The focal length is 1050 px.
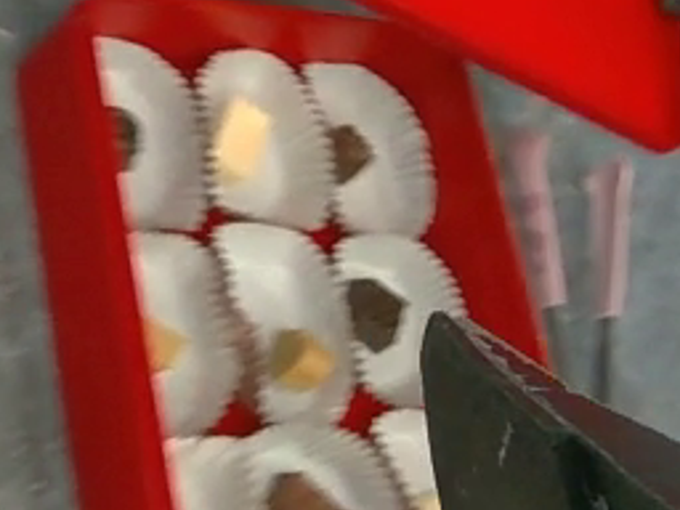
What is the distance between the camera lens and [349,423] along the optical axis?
45.1 cm

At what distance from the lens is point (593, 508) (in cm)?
9.4

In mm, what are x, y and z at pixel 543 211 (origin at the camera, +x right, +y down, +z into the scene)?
(111, -25, 602)

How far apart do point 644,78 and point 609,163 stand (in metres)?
0.181

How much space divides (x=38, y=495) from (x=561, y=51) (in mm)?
281

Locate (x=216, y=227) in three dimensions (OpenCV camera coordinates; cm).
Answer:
(-5.2, -1.2, 43.1)

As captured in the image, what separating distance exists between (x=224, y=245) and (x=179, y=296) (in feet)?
0.105

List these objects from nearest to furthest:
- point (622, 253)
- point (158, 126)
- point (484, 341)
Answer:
point (484, 341) < point (158, 126) < point (622, 253)

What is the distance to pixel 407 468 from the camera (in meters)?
0.450

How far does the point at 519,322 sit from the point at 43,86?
230mm

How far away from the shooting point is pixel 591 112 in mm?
451

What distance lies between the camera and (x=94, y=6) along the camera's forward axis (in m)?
0.365

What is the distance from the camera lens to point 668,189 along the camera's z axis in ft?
2.281

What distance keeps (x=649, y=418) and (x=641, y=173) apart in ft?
0.519

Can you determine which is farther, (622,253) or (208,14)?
(622,253)

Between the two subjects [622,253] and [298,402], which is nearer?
[298,402]

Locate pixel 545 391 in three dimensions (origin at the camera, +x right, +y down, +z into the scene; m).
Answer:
(0.022, 0.015, 0.117)

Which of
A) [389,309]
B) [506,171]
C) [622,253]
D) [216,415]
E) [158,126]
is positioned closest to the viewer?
[216,415]

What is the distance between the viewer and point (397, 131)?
1.675ft

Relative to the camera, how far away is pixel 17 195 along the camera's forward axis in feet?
1.277

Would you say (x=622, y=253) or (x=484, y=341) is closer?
(x=484, y=341)

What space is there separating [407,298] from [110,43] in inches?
7.09

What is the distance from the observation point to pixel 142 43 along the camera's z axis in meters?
0.419
